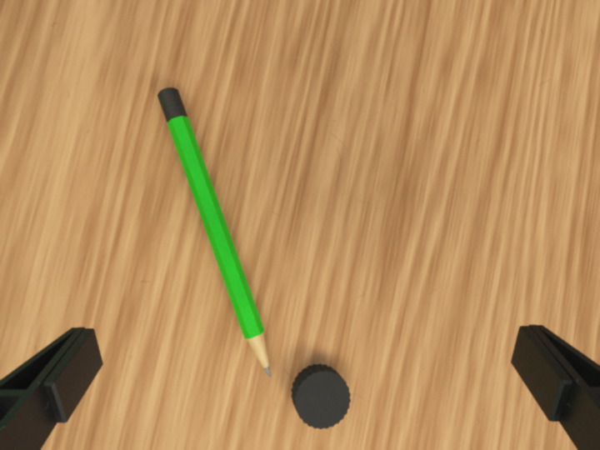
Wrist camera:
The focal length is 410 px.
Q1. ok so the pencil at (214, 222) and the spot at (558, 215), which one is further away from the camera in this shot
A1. spot at (558, 215)

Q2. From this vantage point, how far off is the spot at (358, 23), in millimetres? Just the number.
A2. 229

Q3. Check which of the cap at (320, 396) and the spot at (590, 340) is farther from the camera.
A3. spot at (590, 340)

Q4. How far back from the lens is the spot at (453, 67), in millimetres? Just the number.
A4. 237

